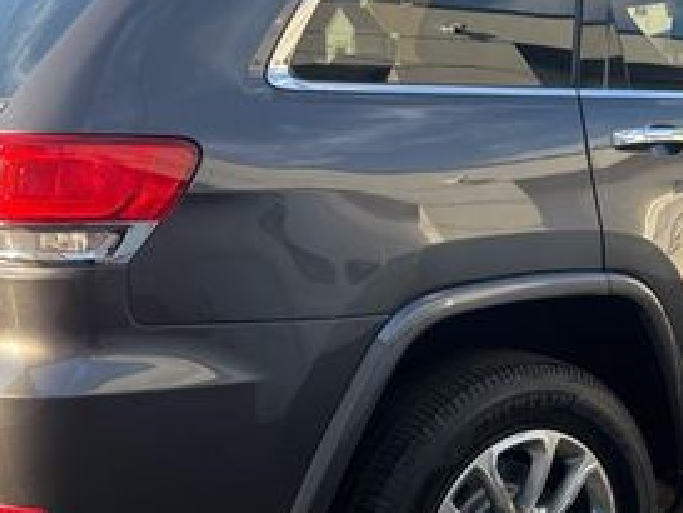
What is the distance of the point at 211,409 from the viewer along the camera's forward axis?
229cm

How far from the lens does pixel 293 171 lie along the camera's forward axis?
2.36 m

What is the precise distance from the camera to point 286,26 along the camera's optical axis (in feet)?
8.10

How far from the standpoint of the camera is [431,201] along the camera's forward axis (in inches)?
98.0

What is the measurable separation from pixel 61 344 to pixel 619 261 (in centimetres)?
124

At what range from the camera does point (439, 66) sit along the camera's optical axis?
8.66ft

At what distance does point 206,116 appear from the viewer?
2.33m

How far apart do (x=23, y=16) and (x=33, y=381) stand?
2.91 feet

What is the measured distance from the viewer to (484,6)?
275 cm

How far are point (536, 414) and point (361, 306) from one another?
1.76 ft

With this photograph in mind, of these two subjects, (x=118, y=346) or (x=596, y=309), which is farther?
(x=596, y=309)

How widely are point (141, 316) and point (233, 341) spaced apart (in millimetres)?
175

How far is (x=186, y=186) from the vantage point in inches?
89.8

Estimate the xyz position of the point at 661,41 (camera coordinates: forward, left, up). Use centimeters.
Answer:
(301, -81, 55)

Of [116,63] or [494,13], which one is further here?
[494,13]

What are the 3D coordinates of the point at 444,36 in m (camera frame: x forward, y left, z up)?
(2.68, -0.23, 0.49)

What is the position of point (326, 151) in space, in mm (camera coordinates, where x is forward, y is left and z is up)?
(2399, 27, 205)

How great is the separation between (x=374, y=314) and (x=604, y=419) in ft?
2.27

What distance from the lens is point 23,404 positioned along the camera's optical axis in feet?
7.32

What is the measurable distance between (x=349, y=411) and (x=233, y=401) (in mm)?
238

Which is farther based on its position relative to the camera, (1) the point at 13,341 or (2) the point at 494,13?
(2) the point at 494,13
